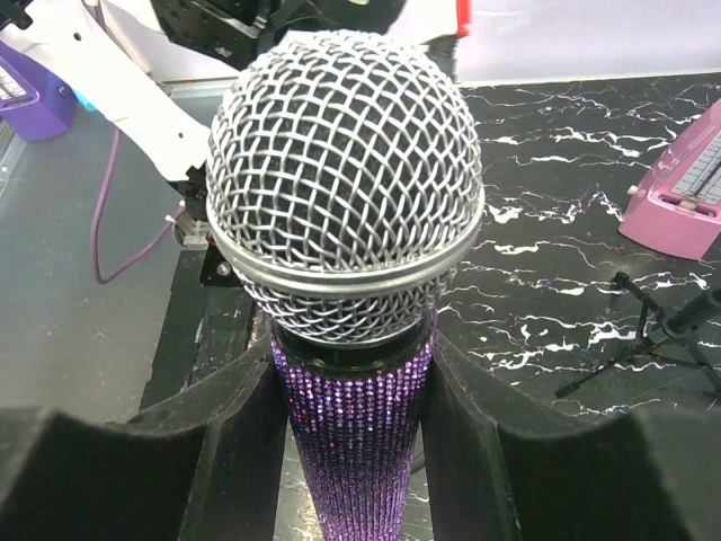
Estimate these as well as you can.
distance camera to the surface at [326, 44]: 2.8 inches
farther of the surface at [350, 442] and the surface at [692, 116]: The surface at [692, 116]
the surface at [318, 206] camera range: 2.6 inches
